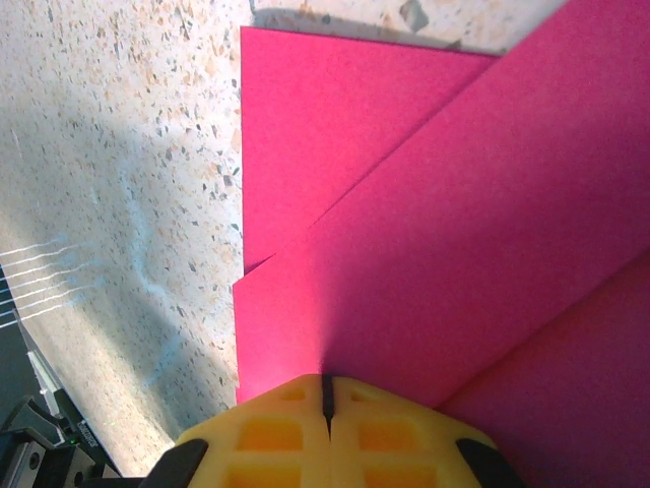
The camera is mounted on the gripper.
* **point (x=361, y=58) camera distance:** 0.061 m
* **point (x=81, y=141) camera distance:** 0.162 m
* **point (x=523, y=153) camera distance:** 0.050 m
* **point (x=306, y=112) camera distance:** 0.071 m
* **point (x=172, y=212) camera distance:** 0.125 m
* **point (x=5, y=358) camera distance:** 0.584 m
